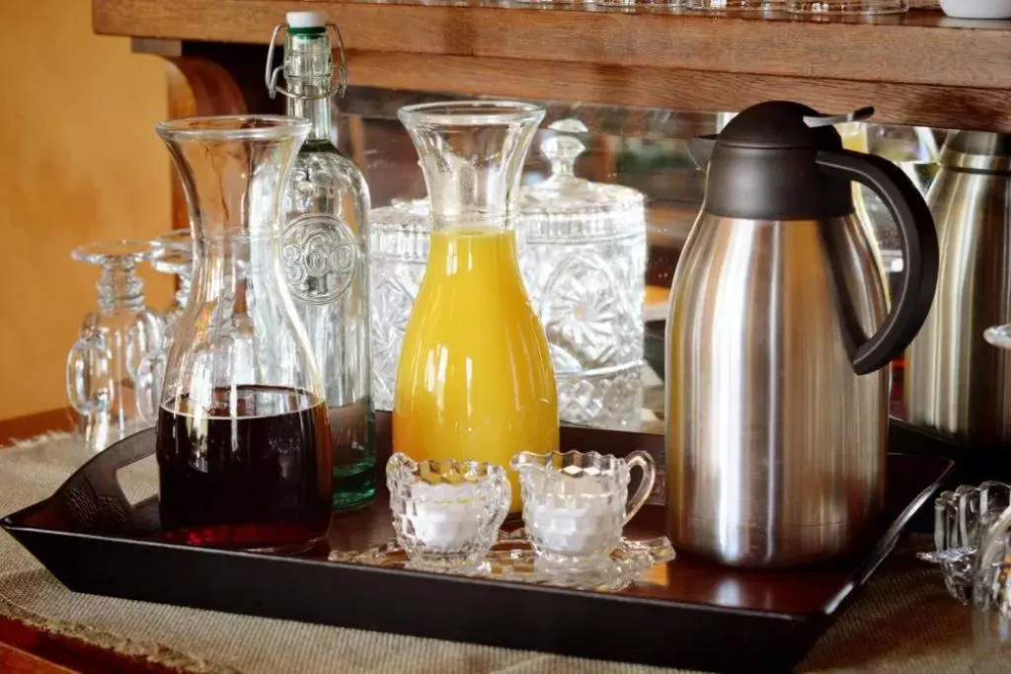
bigger of the drinking glass on shelf at (x=112, y=343) and the cut crystal jar at (x=586, y=283): the cut crystal jar
the second stainless steel thermos at (x=784, y=343) → the drinking glass on shelf at (x=112, y=343) length: 0.7 metres
closest between the second stainless steel thermos at (x=784, y=343) and the cut crystal jar at (x=586, y=283): the second stainless steel thermos
bigger one among the glass carafe with dark liquid at (x=242, y=352) and the clear glass bottle at (x=328, y=251): the clear glass bottle
